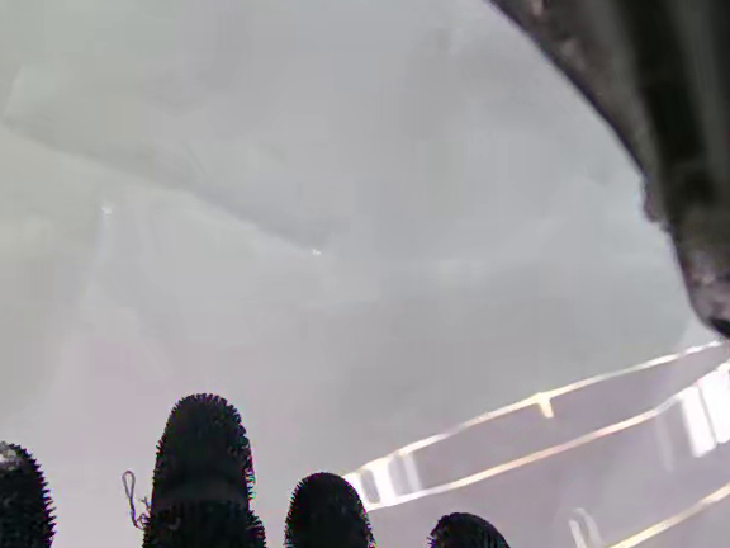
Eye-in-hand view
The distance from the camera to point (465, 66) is 493mm.
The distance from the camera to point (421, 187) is 479mm.
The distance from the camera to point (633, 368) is 512mm.
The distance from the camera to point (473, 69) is 494mm.
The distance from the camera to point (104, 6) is 399mm.
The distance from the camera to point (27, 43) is 382mm.
